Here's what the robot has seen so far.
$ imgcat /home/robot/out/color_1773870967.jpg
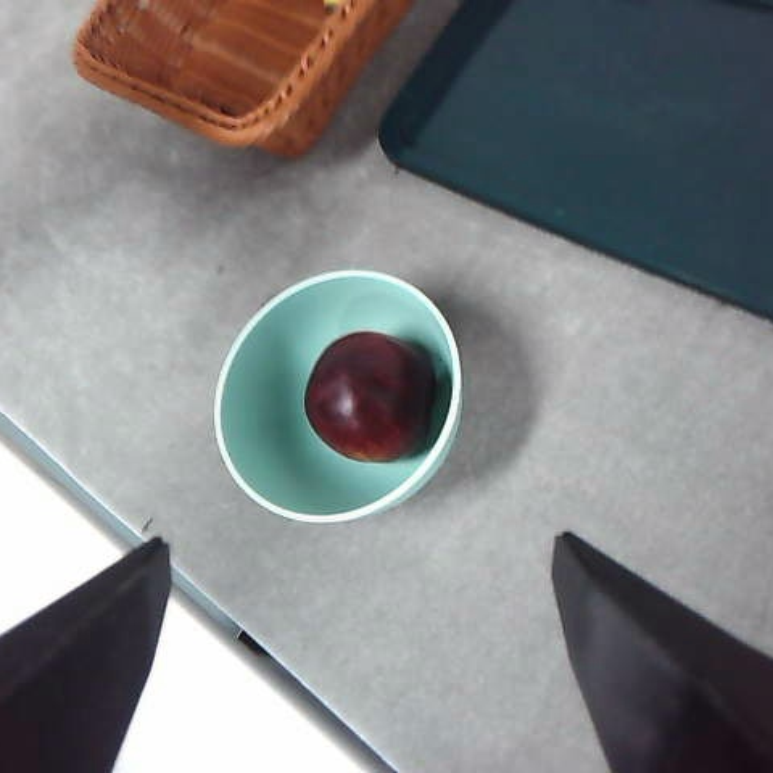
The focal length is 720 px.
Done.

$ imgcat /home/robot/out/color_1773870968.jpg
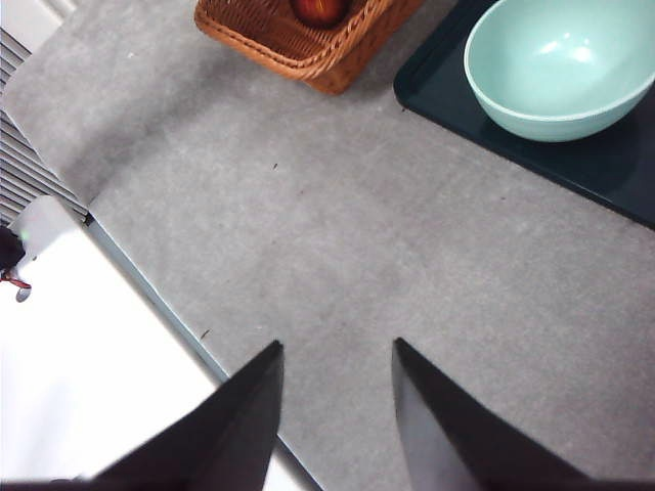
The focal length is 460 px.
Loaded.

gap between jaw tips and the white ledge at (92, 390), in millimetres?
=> Approximately 347 millimetres.
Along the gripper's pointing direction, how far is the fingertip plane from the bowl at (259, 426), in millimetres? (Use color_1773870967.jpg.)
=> Something like 218 millimetres.
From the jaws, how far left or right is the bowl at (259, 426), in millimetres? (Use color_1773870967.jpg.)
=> Probably 50 millimetres to the left.
